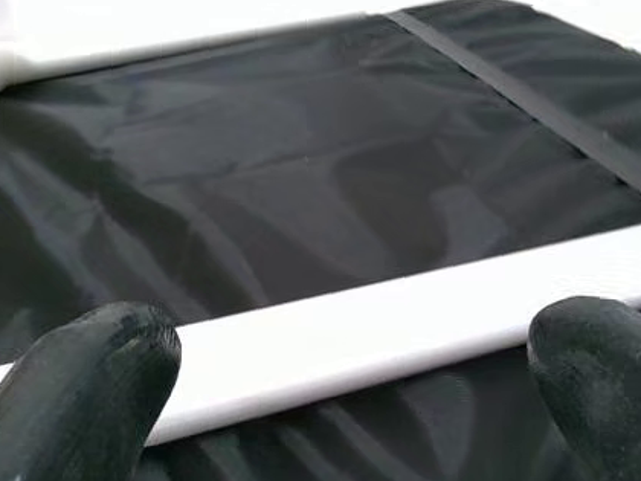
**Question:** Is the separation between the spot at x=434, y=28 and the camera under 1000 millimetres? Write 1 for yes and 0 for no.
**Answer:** 1

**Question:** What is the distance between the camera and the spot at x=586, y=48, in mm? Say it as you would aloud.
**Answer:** Four hundred forty-two millimetres

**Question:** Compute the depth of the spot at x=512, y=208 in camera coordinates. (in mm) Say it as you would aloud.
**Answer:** Two hundred ninety-one millimetres

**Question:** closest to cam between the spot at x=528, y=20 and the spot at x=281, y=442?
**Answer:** The spot at x=281, y=442

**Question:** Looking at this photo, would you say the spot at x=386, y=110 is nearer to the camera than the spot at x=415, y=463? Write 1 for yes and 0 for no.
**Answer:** 0

